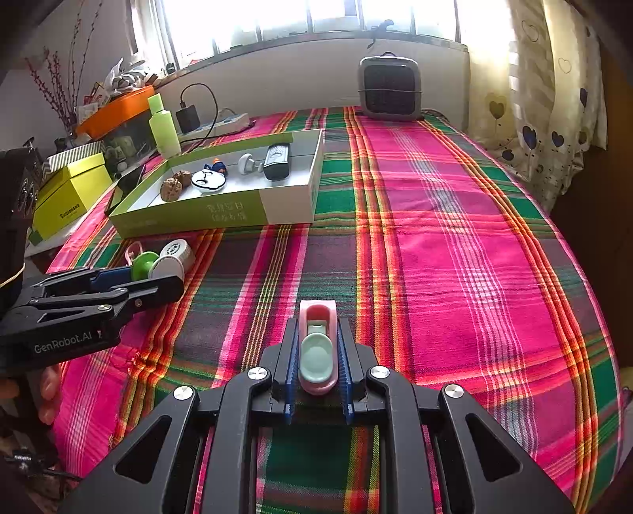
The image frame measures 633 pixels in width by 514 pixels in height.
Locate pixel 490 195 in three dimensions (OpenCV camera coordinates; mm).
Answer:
(185, -74, 199)

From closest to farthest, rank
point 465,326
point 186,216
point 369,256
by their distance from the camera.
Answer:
point 465,326 < point 369,256 < point 186,216

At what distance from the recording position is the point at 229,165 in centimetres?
30.7

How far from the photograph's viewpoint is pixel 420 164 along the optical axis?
25.2cm

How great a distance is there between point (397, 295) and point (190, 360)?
0.434 ft

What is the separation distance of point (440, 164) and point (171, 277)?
0.30 m

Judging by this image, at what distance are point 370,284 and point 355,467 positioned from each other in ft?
0.34

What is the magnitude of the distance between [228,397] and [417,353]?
0.312ft

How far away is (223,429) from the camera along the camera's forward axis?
0.05 metres

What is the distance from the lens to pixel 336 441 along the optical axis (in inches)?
3.55

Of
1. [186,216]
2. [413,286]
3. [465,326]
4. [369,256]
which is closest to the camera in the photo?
[465,326]

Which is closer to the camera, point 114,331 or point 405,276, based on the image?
point 114,331

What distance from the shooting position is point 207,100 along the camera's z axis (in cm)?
56.1

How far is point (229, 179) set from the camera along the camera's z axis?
0.28m

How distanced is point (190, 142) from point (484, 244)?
0.61 m

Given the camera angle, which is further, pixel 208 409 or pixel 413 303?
pixel 413 303

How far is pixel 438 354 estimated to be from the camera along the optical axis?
111 millimetres

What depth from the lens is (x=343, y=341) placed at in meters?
0.10

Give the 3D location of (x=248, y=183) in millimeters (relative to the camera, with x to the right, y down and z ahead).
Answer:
(-75, -93, 259)

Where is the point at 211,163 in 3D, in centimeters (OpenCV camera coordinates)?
(-14.8, -14.6, 30.5)

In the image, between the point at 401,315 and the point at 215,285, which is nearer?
the point at 401,315

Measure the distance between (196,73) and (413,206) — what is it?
0.74 meters

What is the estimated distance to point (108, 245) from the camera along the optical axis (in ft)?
0.77
